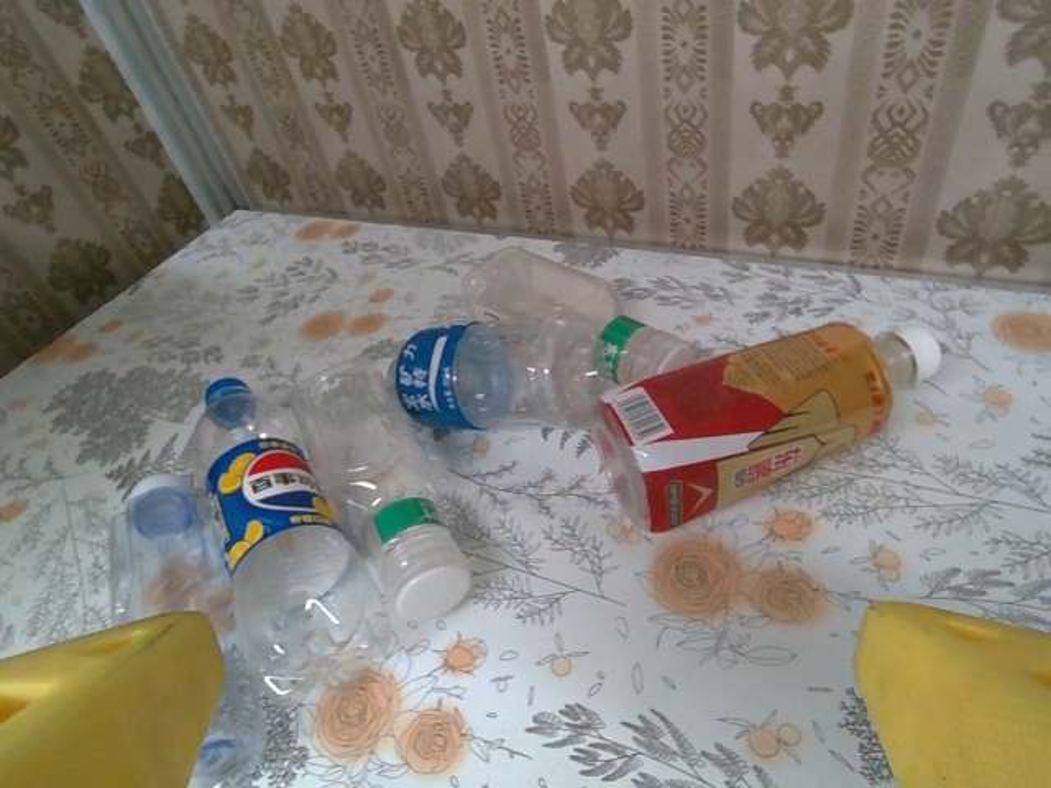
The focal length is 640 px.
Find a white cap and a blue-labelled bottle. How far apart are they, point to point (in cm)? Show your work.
White cap: at (925, 348), depth ≈ 33.3 cm
Blue-labelled bottle: at (307, 603), depth ≈ 28.7 cm
Gap across the image ≈ 32.9 cm
Depth gap = 33.3 - 28.7 = 4.6 cm
Straight-line distance = √(gap across the image² + depth gap²) = √(32.9² + 4.6²) = 33.2 cm
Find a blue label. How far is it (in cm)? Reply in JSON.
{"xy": [265, 491], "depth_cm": 32.5}
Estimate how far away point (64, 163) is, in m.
0.640
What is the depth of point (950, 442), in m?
0.341
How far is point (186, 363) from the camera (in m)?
0.533
